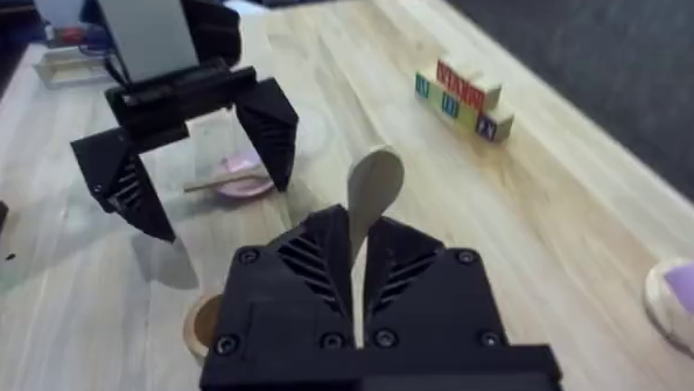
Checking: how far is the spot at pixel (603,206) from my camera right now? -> 44.7 cm
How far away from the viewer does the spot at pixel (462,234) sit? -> 42.5 cm
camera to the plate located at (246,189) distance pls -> 46.5 cm
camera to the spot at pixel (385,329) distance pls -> 11.3 cm
